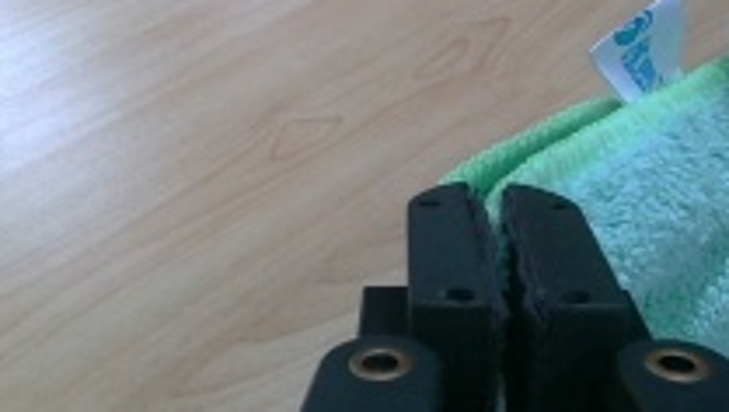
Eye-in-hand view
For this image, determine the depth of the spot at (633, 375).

~6.9 cm

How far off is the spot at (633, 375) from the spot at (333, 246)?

~17.0 cm

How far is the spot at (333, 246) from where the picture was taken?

~23.6 cm

